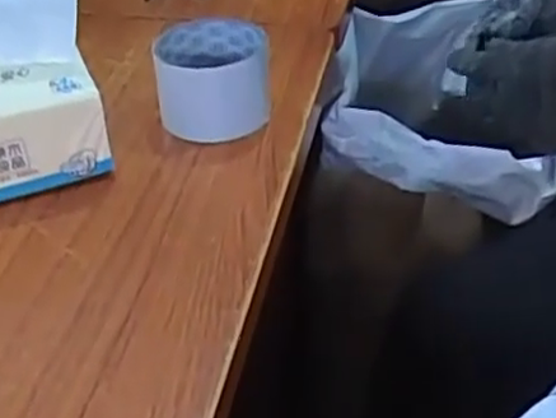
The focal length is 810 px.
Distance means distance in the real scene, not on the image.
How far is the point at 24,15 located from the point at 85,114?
0.08 m

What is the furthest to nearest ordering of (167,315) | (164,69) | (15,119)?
(164,69) → (15,119) → (167,315)

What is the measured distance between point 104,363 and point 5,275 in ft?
0.34

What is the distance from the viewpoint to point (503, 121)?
72.2 centimetres

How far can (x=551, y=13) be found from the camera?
0.77m

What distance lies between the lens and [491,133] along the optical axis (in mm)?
729

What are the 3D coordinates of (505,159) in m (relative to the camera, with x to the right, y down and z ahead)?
(0.187, -0.041, 0.684)

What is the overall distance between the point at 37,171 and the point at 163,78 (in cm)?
11.0

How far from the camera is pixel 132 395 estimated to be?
41.5 cm

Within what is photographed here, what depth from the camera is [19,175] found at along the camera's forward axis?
52.9cm

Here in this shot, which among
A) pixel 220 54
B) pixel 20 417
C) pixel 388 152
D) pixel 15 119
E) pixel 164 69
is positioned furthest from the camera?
pixel 388 152

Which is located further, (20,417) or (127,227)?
(127,227)

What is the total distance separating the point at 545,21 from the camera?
76.0 centimetres

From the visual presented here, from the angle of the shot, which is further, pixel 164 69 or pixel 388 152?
pixel 388 152

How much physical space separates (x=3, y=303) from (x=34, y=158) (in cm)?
10.5

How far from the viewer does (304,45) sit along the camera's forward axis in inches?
27.74

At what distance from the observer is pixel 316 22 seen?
2.405 feet

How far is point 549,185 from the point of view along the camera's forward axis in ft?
2.29

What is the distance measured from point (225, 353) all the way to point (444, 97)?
1.935 feet

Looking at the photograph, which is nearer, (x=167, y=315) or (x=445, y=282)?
(x=167, y=315)

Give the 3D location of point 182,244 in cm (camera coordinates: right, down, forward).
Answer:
(-5.9, 2.2, 50.2)

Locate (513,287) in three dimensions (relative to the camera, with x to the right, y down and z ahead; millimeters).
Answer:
(197, 66, 700)

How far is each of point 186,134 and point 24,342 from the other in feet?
0.72
